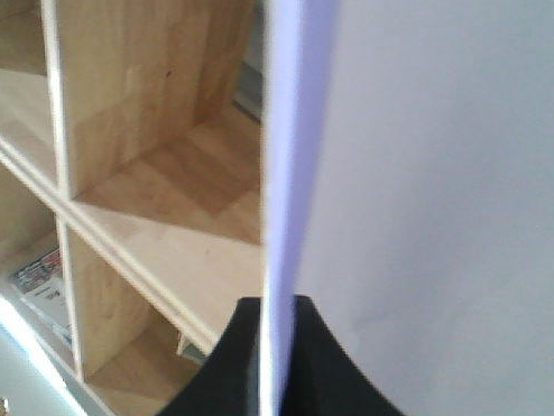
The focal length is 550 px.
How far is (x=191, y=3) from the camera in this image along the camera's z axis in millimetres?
610

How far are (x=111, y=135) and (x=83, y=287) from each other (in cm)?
31.1

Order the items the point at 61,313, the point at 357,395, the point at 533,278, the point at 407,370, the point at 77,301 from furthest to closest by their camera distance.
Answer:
the point at 61,313
the point at 77,301
the point at 407,370
the point at 533,278
the point at 357,395

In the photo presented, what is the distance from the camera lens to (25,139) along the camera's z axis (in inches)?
28.25

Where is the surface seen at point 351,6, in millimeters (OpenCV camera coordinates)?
(40, -110, 301)

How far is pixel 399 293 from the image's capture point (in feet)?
1.261

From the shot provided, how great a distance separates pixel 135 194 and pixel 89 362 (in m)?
0.533

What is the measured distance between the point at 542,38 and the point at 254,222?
49.7cm

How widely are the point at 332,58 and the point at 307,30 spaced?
0.024 metres

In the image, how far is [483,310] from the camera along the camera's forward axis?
14.06 inches

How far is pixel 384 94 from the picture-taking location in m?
0.324

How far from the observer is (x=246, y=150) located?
796mm

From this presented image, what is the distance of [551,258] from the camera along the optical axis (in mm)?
314

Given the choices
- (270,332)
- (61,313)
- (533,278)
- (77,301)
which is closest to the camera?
(270,332)

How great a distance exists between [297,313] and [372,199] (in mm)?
267

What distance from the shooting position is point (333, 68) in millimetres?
335

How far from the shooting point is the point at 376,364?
40.9cm

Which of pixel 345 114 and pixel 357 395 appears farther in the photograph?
pixel 345 114

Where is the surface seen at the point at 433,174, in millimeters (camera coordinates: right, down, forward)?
(92, -20, 327)

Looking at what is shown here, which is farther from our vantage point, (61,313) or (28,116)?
(61,313)

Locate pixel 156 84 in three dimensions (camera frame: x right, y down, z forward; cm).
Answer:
(-14.4, -14.7, 65.8)

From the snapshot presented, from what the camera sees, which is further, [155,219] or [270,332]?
[155,219]

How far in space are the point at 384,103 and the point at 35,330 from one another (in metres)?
1.066
